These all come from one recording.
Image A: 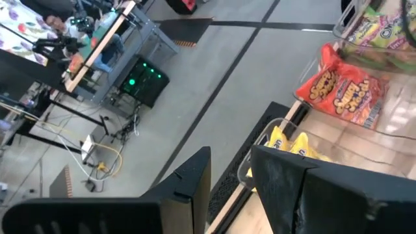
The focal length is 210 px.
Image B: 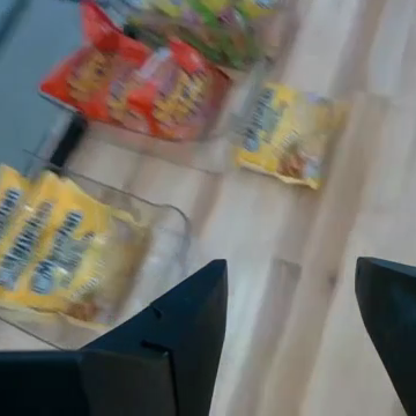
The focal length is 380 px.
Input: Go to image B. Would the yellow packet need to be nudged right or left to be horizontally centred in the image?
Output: Left.
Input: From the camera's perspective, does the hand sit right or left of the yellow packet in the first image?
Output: Left.
